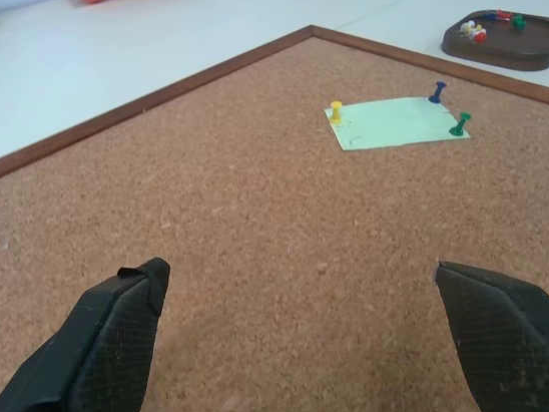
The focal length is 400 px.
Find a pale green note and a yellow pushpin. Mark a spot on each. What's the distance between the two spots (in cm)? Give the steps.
Pale green note: pixel (395, 122), depth ~ 23.8 cm
Yellow pushpin: pixel (335, 105), depth ~ 23.8 cm
Gap in the image plane ~ 3.8 cm
Depth gap = 23.8 - 23.8 = 0.0 cm
Total distance = sqrt(gap in the image plane**2 + depth gap**2) = sqrt(3.8**2 + 0.0**2) = 3.8 cm
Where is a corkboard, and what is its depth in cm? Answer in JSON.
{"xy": [306, 361], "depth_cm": 13.6}
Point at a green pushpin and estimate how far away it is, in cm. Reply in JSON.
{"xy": [457, 130], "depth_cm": 22.4}
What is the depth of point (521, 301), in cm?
7.2
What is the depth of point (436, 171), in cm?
20.4
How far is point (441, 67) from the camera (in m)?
0.282
